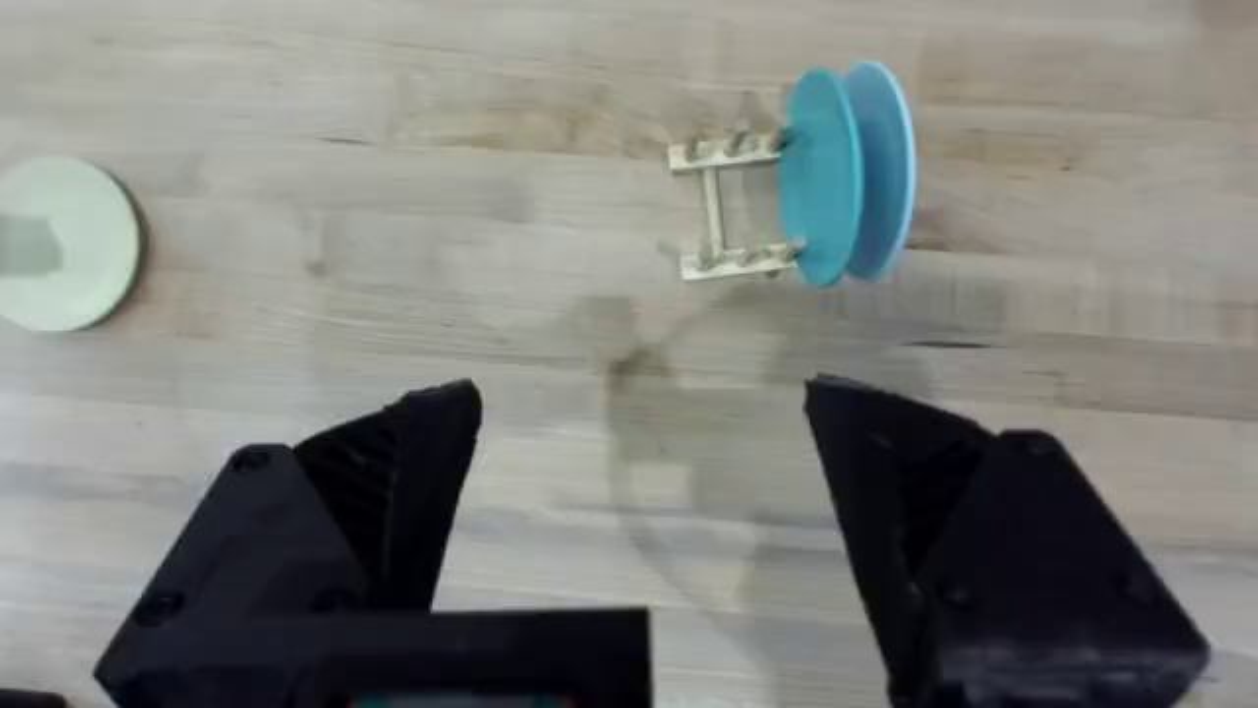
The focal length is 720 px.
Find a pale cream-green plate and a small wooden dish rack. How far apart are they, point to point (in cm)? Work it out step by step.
Pale cream-green plate: pixel (63, 240), depth ~ 47.4 cm
Small wooden dish rack: pixel (732, 207), depth ~ 45.4 cm
Offset across the image ~ 43.9 cm
Depth offset = 47.4 - 45.4 = 2.0 cm
Distance = sqrt(offset across the image**2 + depth offset**2) = sqrt(43.9**2 + 2.0**2) = 43.9 cm
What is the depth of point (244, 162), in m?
0.471
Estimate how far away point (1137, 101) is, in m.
0.443
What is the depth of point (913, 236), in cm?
44.9
